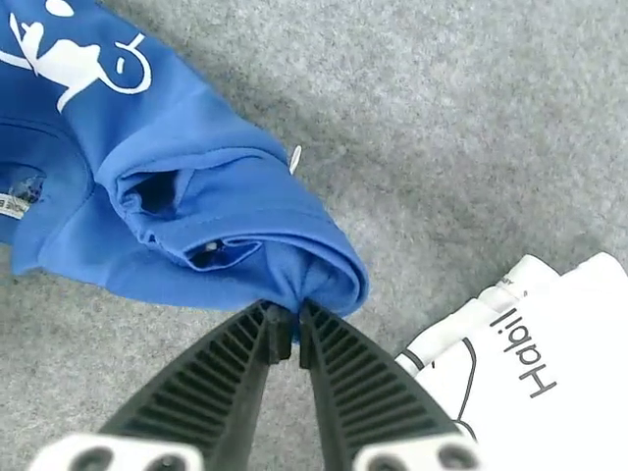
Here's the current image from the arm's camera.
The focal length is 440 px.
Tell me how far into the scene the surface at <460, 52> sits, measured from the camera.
around 293 mm
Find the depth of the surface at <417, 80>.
around 290 mm
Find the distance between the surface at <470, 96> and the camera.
around 296 mm
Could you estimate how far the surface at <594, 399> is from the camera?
around 284 mm
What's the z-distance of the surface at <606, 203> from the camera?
around 317 mm
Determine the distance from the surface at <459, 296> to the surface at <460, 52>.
around 163 mm
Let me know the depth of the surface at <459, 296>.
around 304 mm
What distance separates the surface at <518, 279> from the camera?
around 288 mm
